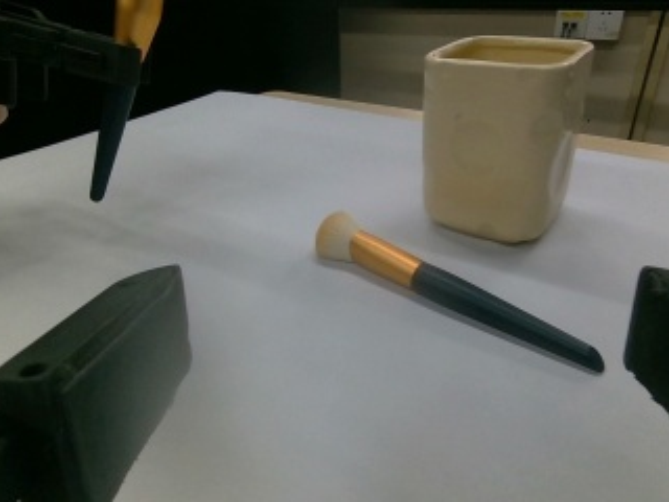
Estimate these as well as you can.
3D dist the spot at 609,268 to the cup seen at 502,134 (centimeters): 10
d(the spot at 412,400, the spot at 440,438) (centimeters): 2
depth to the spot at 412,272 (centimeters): 24
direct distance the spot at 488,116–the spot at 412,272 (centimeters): 9
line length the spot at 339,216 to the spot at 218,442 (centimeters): 14
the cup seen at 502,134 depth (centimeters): 24
